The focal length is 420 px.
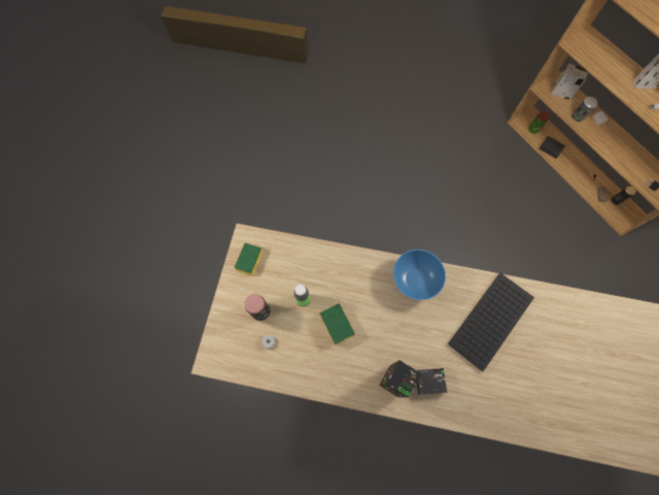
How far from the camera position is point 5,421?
1.966 metres

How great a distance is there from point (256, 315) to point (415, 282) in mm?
524

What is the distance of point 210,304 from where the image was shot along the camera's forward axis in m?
2.150

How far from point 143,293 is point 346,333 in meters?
1.347

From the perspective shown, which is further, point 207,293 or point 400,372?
point 207,293

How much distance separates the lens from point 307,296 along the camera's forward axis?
1265mm

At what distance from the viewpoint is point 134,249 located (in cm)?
225.3

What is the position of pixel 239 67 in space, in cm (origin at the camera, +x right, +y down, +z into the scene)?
(-57.4, -114.4, 266.5)

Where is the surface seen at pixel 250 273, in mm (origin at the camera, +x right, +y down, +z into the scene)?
(-256, 85, 1360)

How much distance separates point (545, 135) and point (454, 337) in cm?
174.8

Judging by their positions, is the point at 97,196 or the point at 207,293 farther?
the point at 97,196

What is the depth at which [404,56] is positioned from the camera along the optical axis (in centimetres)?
269.2

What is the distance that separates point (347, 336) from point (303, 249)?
1.098 feet

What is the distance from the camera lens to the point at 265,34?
8.247ft

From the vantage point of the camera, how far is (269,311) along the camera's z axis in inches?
52.22

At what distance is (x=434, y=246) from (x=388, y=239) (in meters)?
0.245

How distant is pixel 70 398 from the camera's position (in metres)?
1.999

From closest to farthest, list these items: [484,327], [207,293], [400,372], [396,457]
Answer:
[400,372] → [484,327] → [396,457] → [207,293]

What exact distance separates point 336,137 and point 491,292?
4.816 feet

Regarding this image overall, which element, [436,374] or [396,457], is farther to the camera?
[396,457]

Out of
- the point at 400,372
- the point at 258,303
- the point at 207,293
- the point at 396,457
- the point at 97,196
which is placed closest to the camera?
the point at 400,372

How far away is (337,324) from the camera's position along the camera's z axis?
1297 millimetres

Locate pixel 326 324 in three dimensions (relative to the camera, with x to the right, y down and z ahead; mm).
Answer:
(-8, 238, 1297)
